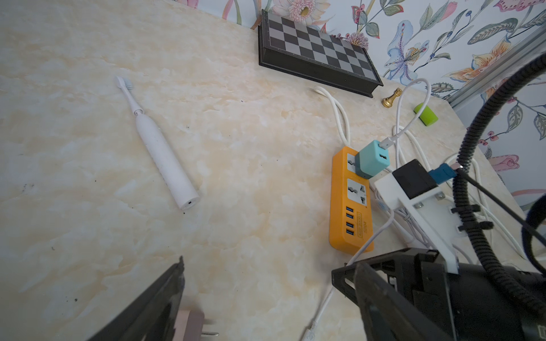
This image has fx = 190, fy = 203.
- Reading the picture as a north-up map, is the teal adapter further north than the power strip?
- Yes.
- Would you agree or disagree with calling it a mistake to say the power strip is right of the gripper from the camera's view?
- Disagree.
